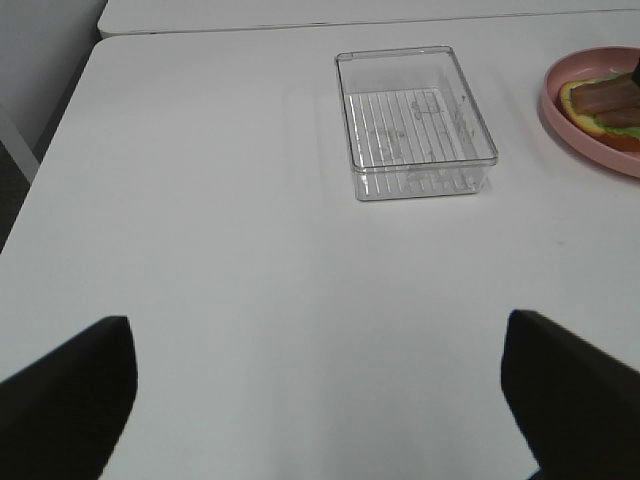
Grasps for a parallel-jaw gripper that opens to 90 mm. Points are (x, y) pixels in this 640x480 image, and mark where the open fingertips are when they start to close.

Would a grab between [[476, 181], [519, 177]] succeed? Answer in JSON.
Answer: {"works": false, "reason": "finger_hits_object"}

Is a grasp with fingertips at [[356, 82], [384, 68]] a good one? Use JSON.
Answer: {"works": false, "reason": "slips"}

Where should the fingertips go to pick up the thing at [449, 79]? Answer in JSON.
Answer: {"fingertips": [[438, 121], [491, 121]]}

